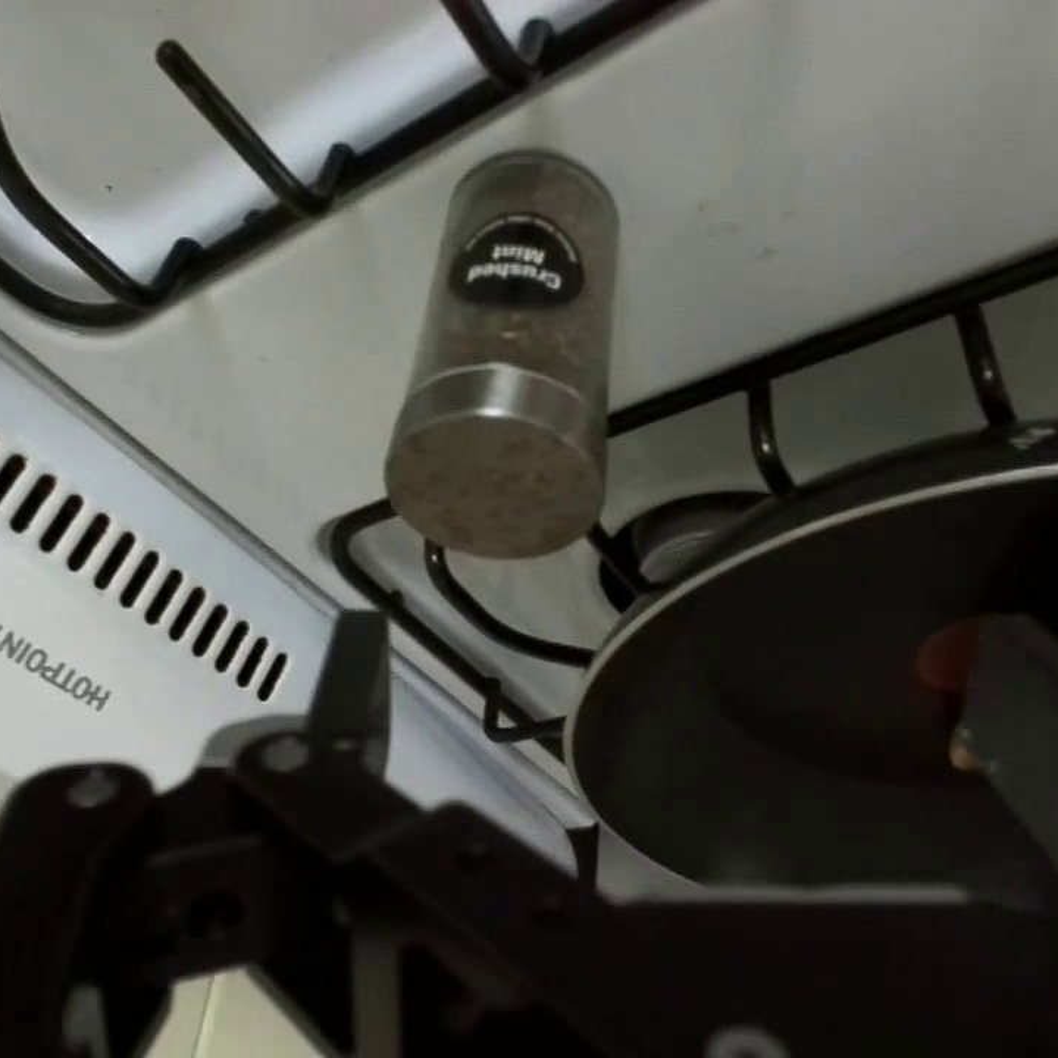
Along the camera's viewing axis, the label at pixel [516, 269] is 0.225 m out.
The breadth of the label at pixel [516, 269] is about 0.027 m.
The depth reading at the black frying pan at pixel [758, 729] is 0.392 m.
